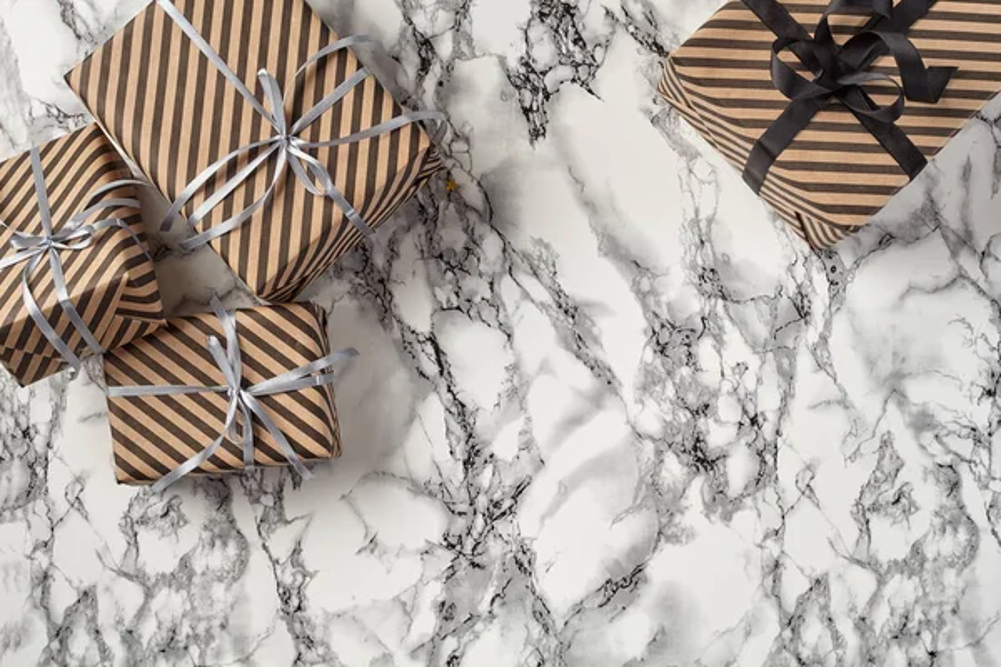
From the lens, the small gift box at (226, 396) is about 87.7 centimetres away.
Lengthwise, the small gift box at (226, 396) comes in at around 14.0 centimetres.
